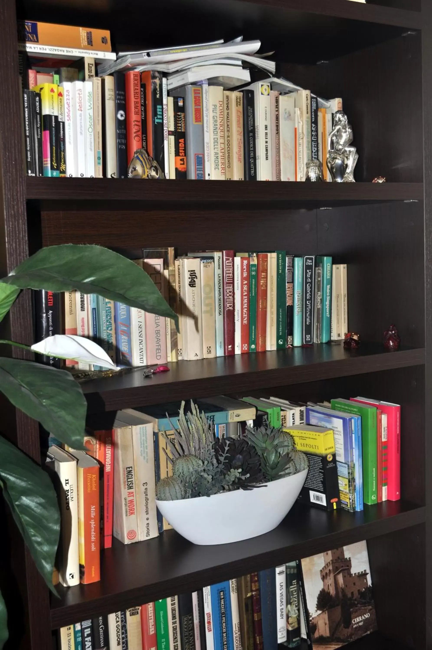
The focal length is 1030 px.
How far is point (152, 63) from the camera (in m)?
2.15
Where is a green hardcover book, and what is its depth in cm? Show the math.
Position in the image: (366, 444)
Endpoints: (354, 402), (377, 502)
Span in pixels = sqrt((377 - 354)**2 + (502 - 402)**2) = 103 px
Real span ~ 23.9 cm
Distance from the camera = focal length * real span / span in pixels = 1030 * 23.9 / 103 = 239.0 cm
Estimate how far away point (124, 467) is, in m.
2.15
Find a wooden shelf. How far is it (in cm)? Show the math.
Position in the image: (205, 192)
Endpoints: (26, 192), (419, 192)
Span in pixels = 419 - 26 = 393 px
Real span ~ 79.4 cm
Distance from the camera = focal length * real span / span in pixels = 1030 * 79.4 / 393 = 208.1 cm
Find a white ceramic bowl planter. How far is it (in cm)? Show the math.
Position in the image: (233, 512)
Endpoints: (172, 525), (298, 495)
Span in pixels = sqrt((298 - 172)**2 + (525 - 495)**2) = 130 px
Real span ~ 27.2 cm
Distance from the camera = focal length * real span / span in pixels = 1030 * 27.2 / 130 = 215.5 cm
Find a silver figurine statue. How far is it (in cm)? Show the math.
Position in the image: (341, 150)
Endpoints: (339, 110), (343, 182)
Span in pixels = sqrt((343 - 339)**2 + (182 - 110)**2) = 72 px
Real span ~ 16.6 cm
Distance from the camera = focal length * real span / span in pixels = 1030 * 16.6 / 72 = 237.5 cm
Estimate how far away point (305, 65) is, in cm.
255.7
